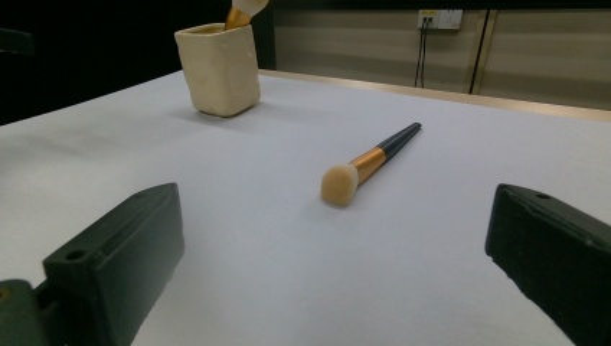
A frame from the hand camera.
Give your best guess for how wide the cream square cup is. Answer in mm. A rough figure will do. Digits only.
98
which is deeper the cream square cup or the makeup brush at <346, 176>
cream square cup
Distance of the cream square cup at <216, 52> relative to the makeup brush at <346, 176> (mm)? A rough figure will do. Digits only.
242
